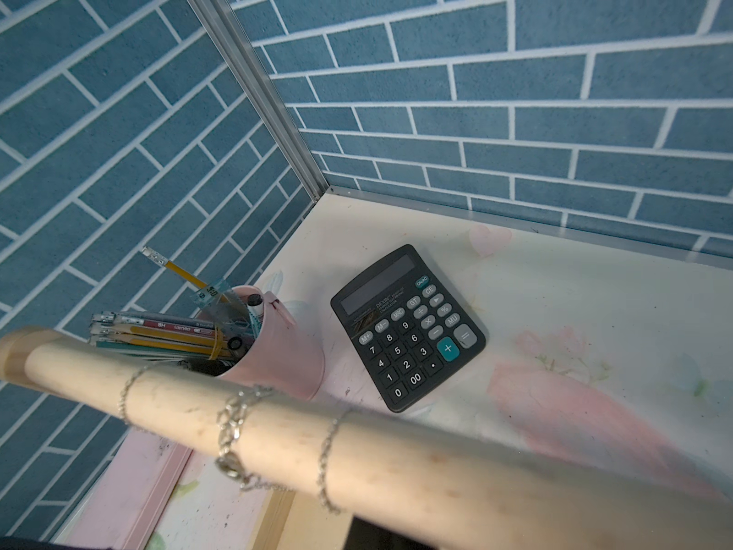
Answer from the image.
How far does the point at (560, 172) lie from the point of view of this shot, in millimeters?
327 millimeters
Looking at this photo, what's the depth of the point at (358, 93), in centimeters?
40.6 centimeters
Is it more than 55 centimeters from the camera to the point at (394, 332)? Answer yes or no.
no
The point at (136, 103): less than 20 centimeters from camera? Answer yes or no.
no
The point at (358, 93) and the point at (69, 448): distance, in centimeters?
57.9 centimeters
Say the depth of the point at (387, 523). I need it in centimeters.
5.9 centimeters
